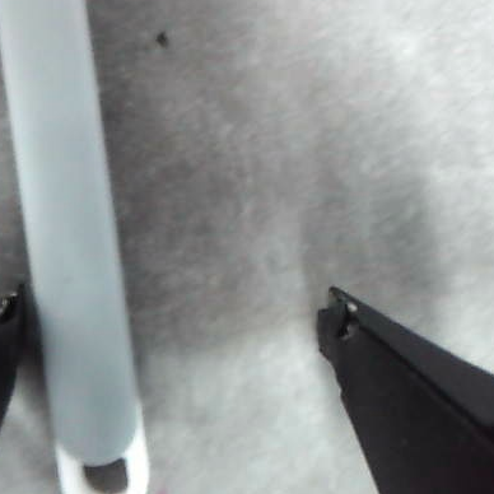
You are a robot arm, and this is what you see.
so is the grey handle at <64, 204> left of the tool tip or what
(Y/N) Y
